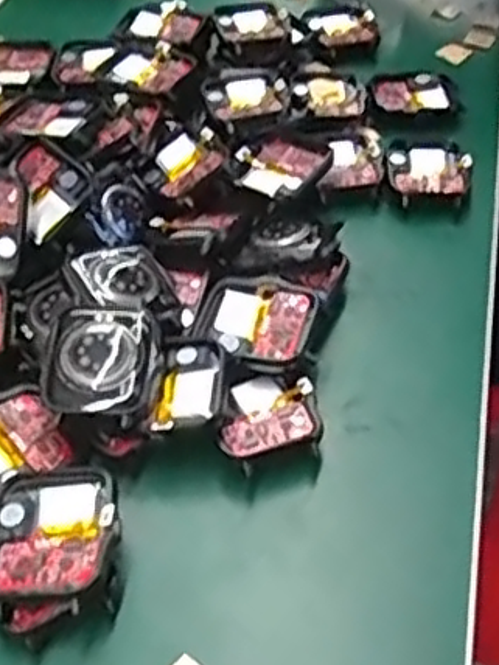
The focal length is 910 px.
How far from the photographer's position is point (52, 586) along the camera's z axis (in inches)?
10.39

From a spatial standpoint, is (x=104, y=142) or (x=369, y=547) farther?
(x=104, y=142)

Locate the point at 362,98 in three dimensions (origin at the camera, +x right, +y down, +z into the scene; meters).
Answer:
(0.057, -0.117, 0.454)

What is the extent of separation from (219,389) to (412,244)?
127 mm

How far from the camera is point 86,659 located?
27.0 centimetres

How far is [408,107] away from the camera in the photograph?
45.0 cm

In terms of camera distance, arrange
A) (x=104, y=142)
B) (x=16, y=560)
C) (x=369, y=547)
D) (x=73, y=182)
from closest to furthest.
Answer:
(x=16, y=560)
(x=369, y=547)
(x=73, y=182)
(x=104, y=142)

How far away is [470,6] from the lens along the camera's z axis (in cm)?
54.4

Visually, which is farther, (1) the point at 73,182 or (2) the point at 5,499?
(1) the point at 73,182

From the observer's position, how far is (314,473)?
30.9 cm

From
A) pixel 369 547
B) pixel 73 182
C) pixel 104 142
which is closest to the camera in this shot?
pixel 369 547

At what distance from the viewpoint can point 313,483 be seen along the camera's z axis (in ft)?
1.02

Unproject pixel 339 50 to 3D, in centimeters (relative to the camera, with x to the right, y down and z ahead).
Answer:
(5.0, -15.6, 50.3)

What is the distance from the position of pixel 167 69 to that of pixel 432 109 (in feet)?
0.43

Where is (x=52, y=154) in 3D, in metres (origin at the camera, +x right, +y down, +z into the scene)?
(-0.077, -0.070, 0.363)

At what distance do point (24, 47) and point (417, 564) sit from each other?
0.35 metres

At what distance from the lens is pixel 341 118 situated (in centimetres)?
44.4

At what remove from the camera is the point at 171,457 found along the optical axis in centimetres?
31.1

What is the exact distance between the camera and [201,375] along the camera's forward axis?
315 millimetres

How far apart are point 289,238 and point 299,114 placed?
8.9 cm

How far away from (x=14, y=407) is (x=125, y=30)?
0.773 feet

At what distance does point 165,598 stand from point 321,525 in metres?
0.06
